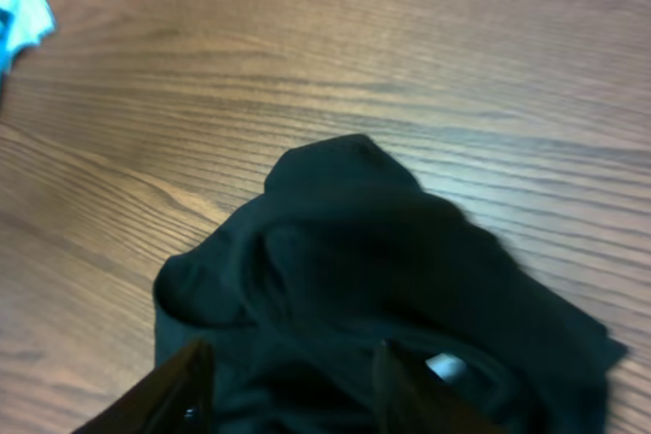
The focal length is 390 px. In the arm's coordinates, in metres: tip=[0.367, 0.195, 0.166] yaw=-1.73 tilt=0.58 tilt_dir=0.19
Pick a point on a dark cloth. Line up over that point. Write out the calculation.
Dark cloth: at (347, 264)
Spot straight below the gripper: (346, 298)
Error right in the picture ≈ 0.001 m
Error up in the picture ≈ 0.020 m
Picture right, in the arm's axes = (cos(yaw), sin(yaw)) = (cos(-1.73), sin(-1.73)) = (-0.159, -0.987)
Picture up, in the arm's axes = (-sin(yaw), cos(yaw)) = (0.987, -0.159)
Move = error right × picture right + error up × picture up = 0.001 × (-0.159, -0.987) + 0.020 × (0.987, -0.159) = (0.020, -0.004) m
Goal = tip + move = (0.367, 0.195) + (0.020, -0.004) = (0.387, 0.191) m
Distance to move = √(0.020² + (-0.004)²) = 0.02040 m
Already lined up (within 0.02 m)? 0.02040 ≥ 0.02, so no
